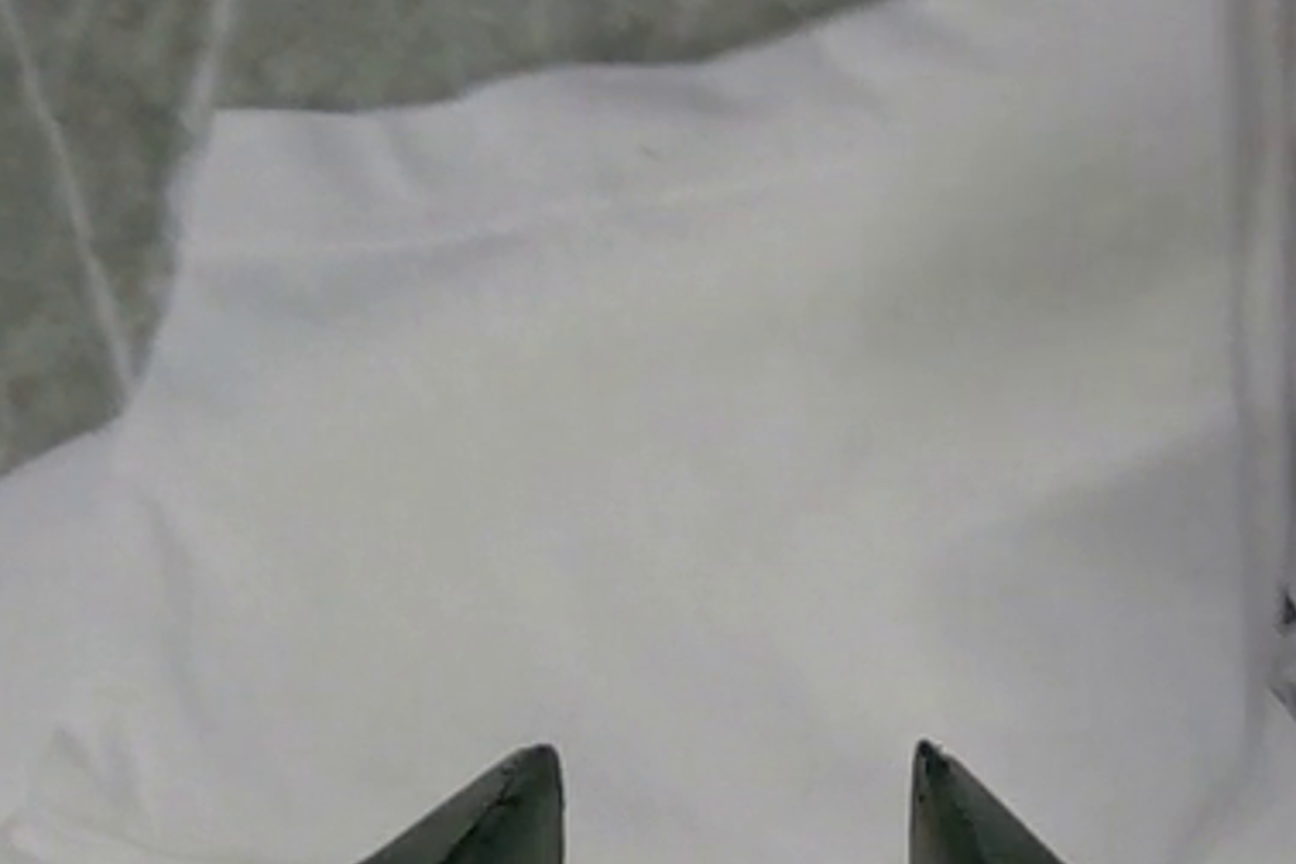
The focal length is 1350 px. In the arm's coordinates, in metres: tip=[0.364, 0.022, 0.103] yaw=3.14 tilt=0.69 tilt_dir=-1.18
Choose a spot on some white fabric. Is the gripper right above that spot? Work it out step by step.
White fabric: at (756, 420)
Going straight down, the gripper lands at: (914, 598)
Gap right in the image: about -0.028 m
Gap up in the image: about 0.030 m
Image right, in the arm's axes = (cos(yaw), sin(yaw)) = (cos(3.14), sin(3.14)) = (-1.000, 0.002)
Image up, in the arm's axes = (-sin(yaw), cos(yaw)) = (-0.002, -1.000)
Move = gap right * image right + gap up * image up = -0.028 * (-1.000, 0.002) + 0.030 * (-0.002, -1.000) = (0.028, -0.030) m
New position = tip + move = (0.364, 0.022) + (0.028, -0.030) = (0.392, -0.008) m
Distance to move = sqrt(0.028^2 + (-0.030)^2) = 0.041 m
Lined up (within 0.02 m)? 0.041 >= 0.02, so no
